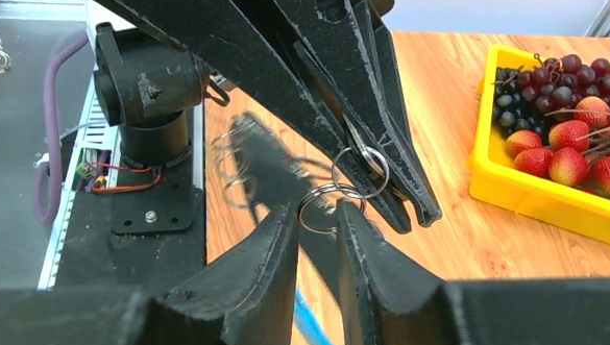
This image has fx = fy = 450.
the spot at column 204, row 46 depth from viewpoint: 0.118 m.
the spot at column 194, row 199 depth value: 0.439 m.
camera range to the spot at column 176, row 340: 0.045 m.
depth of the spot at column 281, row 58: 0.123 m.
